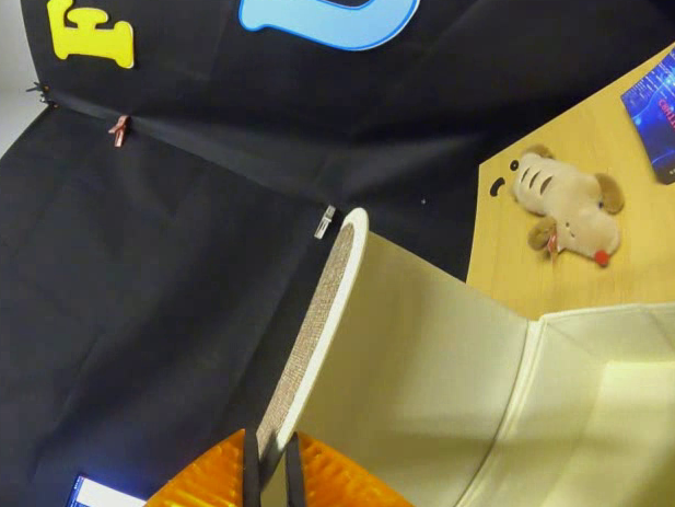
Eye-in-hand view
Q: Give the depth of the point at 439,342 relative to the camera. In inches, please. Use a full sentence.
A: The point at 439,342 has a depth from the camera of 7.4 inches.
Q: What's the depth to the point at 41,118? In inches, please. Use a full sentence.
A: From where the picture was taken, the point at 41,118 is about 34.1 inches away.
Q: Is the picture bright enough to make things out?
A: Yes, it's fairly well lit.
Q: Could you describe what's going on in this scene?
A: Orange gripper fingers are at the raised edge of a cream box's lid, with the box open beside a wooden surface. A plush toy lies on the wood near a blue printed item. Black fabric with clips and colourful cutout shapes fills much of the rest of the view.
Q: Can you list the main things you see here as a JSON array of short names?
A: ["cream storage box with open lid", "tan plush toy", "yellow letter F", "blue curved letter or shape", "red clip", "silver clip", "black cloth", "wooden surface", "blue printed item", "lit screen", "orange gripper fingers"]
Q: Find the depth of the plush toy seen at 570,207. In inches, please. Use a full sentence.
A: The distance from the camera to the plush toy seen at 570,207 comes out to 15.2 inches.
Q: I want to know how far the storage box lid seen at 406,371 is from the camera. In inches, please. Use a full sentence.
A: The distance from the camera to the storage box lid seen at 406,371 comes out to 6.9 inches.
